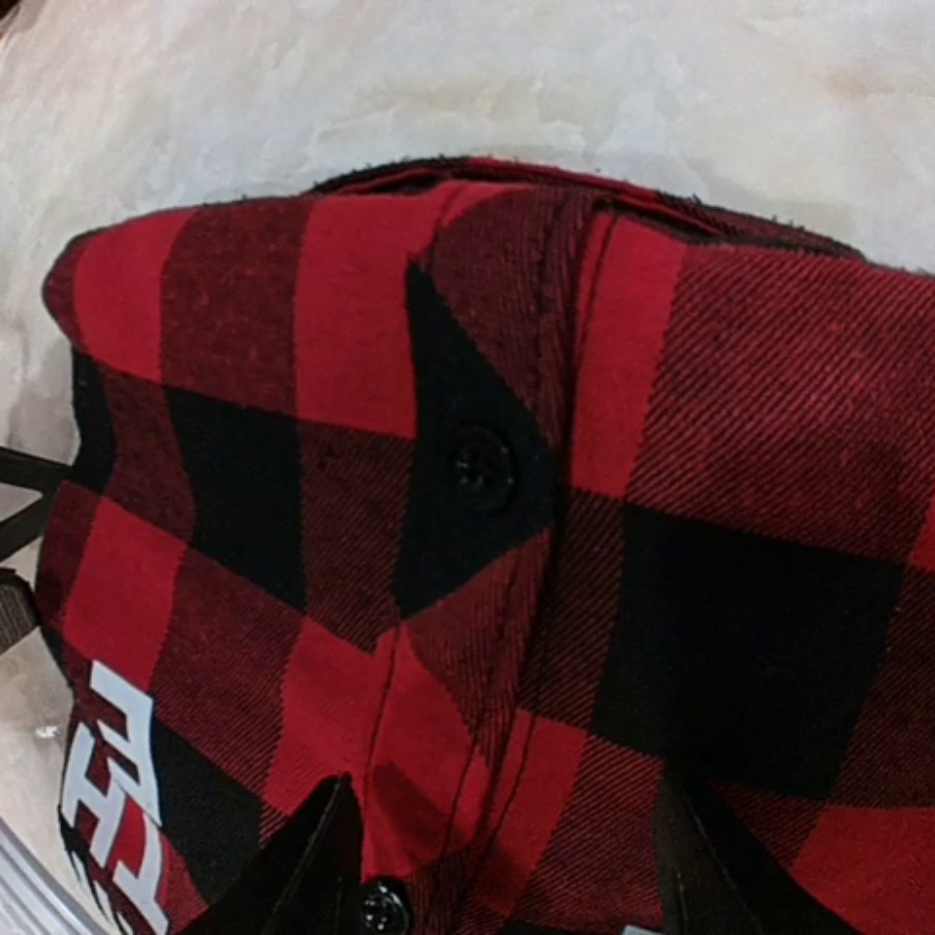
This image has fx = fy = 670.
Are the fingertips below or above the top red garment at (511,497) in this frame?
below
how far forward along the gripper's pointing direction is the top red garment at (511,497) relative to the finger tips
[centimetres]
approximately 1.5 centimetres
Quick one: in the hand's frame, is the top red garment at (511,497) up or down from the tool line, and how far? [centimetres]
4.6 centimetres up
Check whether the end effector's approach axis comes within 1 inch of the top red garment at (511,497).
no
